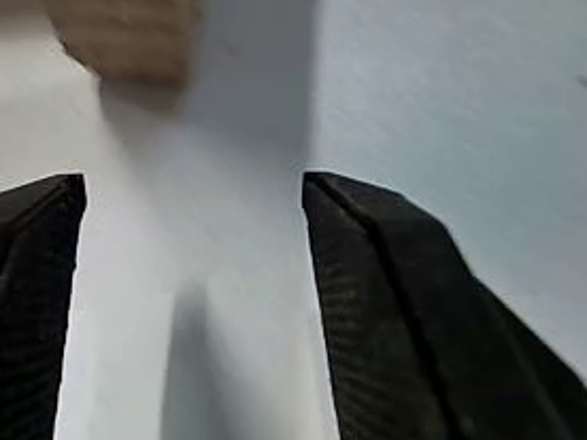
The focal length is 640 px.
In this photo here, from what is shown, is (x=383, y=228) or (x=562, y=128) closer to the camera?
(x=383, y=228)

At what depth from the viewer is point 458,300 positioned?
6.9cm

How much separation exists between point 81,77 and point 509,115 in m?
0.084

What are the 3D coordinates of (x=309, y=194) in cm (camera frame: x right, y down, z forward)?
(0.2, -0.4, 9.3)

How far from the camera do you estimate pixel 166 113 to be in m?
0.127

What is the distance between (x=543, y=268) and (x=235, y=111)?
6.0 centimetres

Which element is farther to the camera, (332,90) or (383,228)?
(332,90)

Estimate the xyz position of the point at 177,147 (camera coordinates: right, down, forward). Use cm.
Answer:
(-2.3, -1.4, 12.5)

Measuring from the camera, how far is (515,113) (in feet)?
0.415

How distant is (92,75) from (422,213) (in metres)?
0.081

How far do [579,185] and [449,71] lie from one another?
3.0 cm

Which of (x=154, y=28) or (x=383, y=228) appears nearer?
(x=383, y=228)

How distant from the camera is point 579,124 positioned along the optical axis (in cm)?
12.6

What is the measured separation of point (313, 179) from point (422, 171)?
0.117ft

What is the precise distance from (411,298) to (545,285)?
0.057 m

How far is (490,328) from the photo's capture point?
2.65 inches

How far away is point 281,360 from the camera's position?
0.375 feet

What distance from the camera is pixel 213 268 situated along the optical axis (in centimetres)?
11.9

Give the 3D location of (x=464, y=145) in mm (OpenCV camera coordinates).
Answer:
(31, -14, 125)

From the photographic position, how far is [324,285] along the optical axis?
0.093 m

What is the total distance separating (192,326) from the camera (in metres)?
0.116
